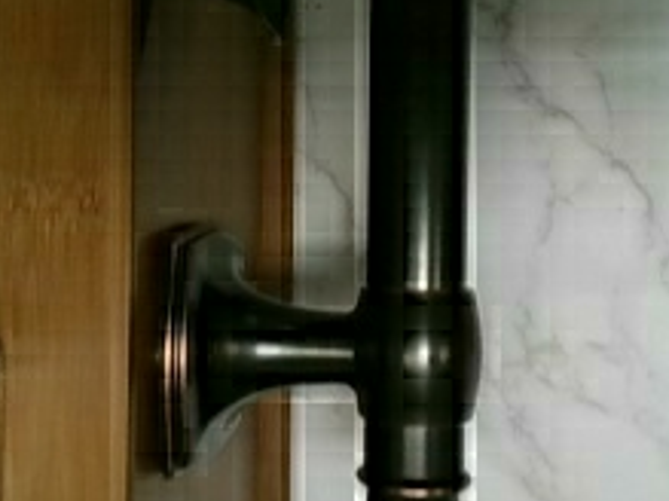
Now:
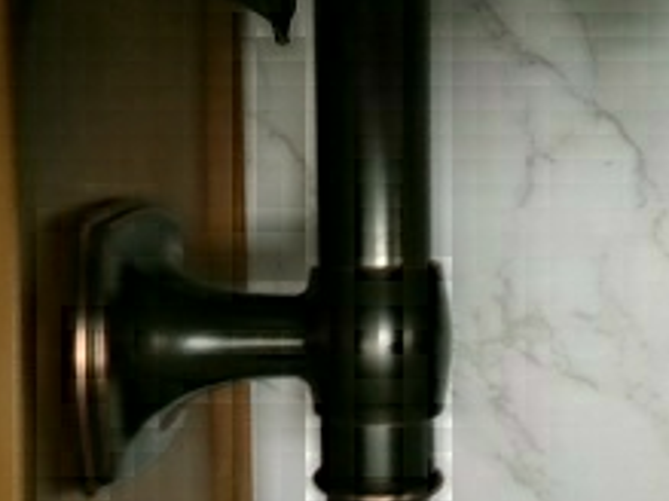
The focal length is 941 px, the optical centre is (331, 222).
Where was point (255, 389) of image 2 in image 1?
[292, 402]
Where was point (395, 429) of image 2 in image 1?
[430, 432]
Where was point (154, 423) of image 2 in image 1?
[220, 419]
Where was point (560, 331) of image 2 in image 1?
[573, 358]
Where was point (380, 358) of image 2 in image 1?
[421, 367]
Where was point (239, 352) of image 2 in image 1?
[298, 360]
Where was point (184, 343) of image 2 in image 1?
[252, 350]
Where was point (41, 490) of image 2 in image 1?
[135, 467]
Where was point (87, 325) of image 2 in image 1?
[173, 329]
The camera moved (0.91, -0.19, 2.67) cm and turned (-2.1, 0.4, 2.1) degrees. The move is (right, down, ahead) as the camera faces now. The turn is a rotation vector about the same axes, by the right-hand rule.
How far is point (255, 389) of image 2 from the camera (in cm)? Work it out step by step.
Same point in image 1: (292, 402)
Lens distortion: small
Corrected for the turn = (292, 402) rotated by (2.1, -0.4, -2.1) degrees = (292, 368)
Shift in x = 292 - 255 = 37 px
Pixels from centre = 292 - 331 = -39 px
Depth = (focal length · move right - pixels from centre · move ahead) / shift = (941 · 0.91 - (-39) · 2.67) / 37 = (856.31 - (-104.13)) / 37 = 960.44 / 37 = 26.0 cm
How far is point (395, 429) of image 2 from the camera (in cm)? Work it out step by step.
Same point in image 1: (430, 432)
Lens distortion: small
Corrected for the turn = (430, 432) rotated by (2.1, -0.4, -2.1) degrees = (430, 392)
Shift in y = 392 - 429 = -37 px
Pixels from centre = 392 - 222 = 170 px
Depth = (focal length · move down - pixels from centre · move ahead) / shift = (941 · (-0.19) - 170 · 2.67) / (-37) = (-178.79 - 453.9) / (-37) = -632.69 / (-37) = 17.1 cm
